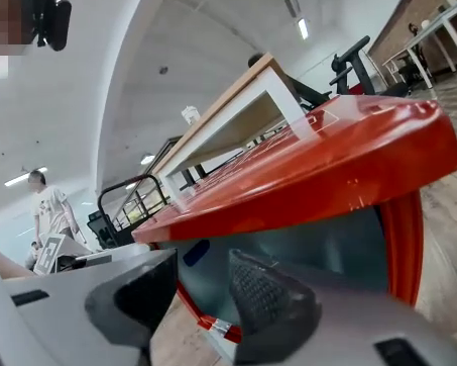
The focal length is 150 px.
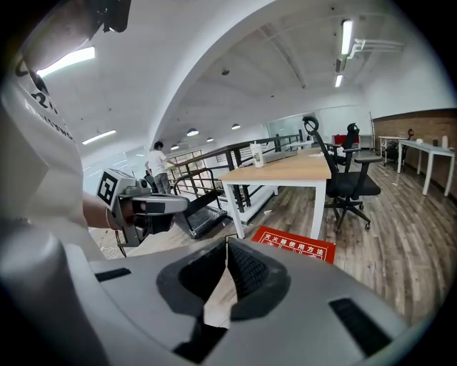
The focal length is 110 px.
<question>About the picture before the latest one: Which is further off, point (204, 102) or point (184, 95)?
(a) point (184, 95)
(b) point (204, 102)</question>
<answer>b</answer>
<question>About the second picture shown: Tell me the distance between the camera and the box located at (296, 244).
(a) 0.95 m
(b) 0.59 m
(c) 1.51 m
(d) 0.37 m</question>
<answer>d</answer>
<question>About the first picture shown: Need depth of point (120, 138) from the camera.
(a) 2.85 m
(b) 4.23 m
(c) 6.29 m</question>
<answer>b</answer>
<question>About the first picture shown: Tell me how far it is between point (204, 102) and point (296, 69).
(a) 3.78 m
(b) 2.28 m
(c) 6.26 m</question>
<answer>a</answer>
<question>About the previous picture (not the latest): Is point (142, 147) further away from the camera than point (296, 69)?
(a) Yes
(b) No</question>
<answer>a</answer>
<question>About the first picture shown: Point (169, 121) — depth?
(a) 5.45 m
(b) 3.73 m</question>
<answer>a</answer>
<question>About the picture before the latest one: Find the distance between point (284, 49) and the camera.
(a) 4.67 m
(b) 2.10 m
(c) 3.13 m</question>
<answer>a</answer>
